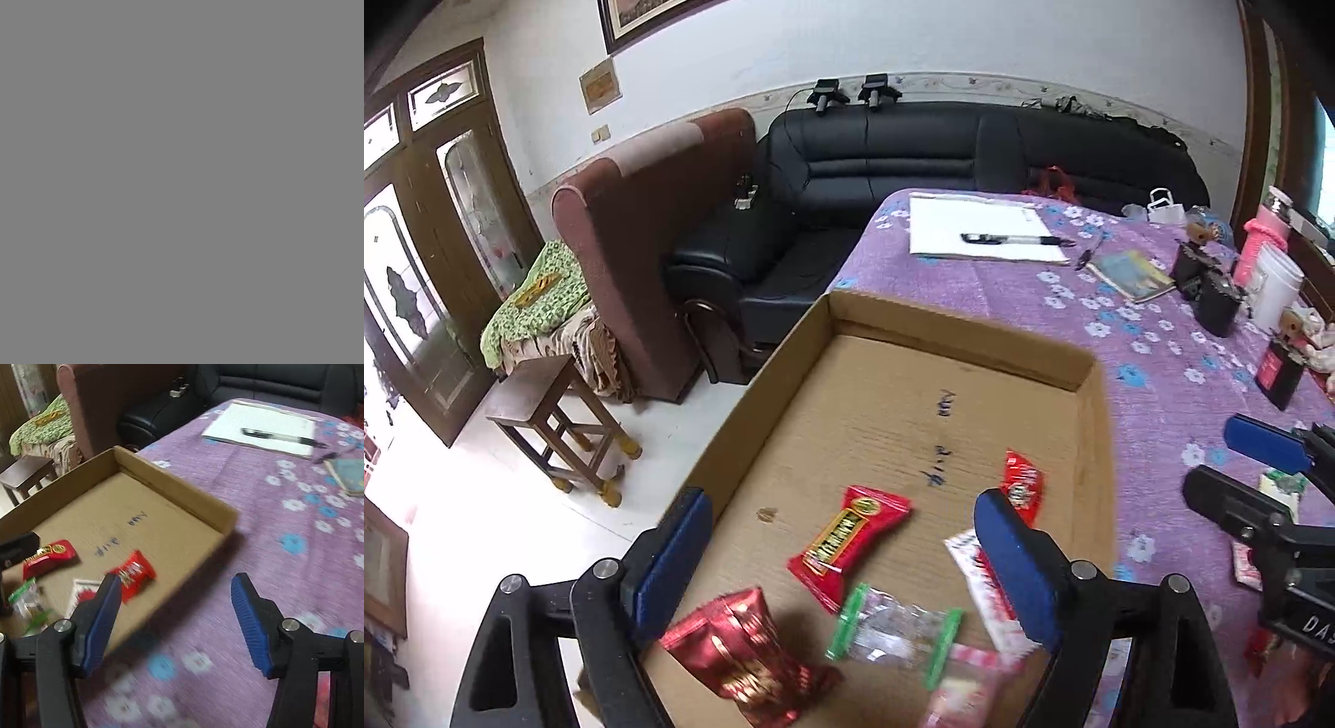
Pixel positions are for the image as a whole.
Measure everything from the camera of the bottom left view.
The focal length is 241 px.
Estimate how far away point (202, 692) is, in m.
0.138
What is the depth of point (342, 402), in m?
0.884
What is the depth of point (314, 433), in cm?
38.1
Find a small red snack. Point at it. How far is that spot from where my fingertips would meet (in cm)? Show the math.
Where the fingertips would meet: at (179, 581), depth ~ 12.9 cm
Small red snack: at (135, 570), depth ~ 20.3 cm
Forward = object depth - fingertip depth = 20.3 - 12.9 = 7.4 cm
Right of the fingertips ~ -3.7 cm
Down from the fingertips ~ 1.2 cm
Distance = sqrt(forward**2 + right**2 + down**2) = sqrt(7.4**2 + (-3.7)**2 + 1.2**2) = 8.4 cm
